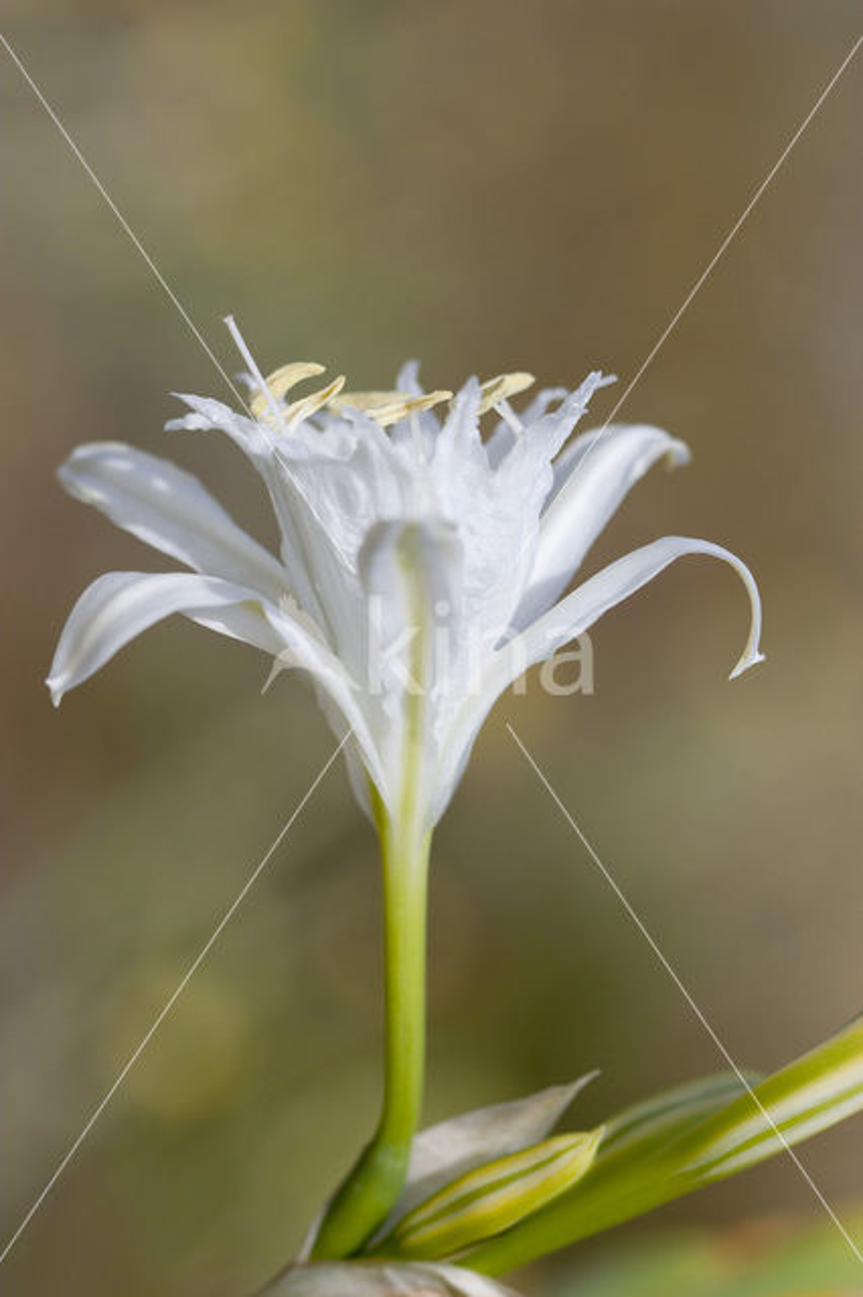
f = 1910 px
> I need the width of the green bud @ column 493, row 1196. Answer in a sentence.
Measured across, the green bud @ column 493, row 1196 comes to 0.008 metres.
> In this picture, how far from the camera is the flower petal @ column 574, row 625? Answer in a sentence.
From the viewpoint of this photo, the flower petal @ column 574, row 625 is 0.227 metres away.
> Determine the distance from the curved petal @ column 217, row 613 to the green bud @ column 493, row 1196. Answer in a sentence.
The segment joining the curved petal @ column 217, row 613 and the green bud @ column 493, row 1196 has a length of 0.074 metres.
